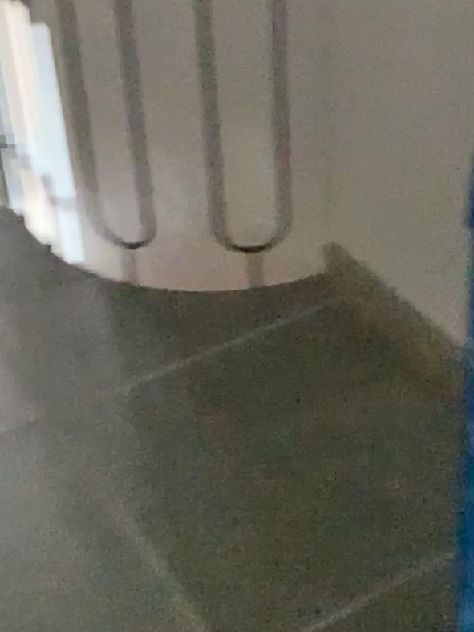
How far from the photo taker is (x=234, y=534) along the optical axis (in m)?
2.12

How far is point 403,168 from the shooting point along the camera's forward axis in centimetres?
236

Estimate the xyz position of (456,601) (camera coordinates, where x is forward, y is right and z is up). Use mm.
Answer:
(1683, 287, -370)

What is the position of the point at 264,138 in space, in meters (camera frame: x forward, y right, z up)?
(2.88, 0.06, 0.40)

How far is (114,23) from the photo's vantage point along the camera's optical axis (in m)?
3.47

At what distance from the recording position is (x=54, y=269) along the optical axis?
279 cm

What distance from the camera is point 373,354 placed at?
2460mm

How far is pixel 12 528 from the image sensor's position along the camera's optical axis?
2.17 metres

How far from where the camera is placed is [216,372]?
97.0 inches

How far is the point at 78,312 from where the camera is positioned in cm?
265

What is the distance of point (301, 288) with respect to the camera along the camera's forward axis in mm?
2664
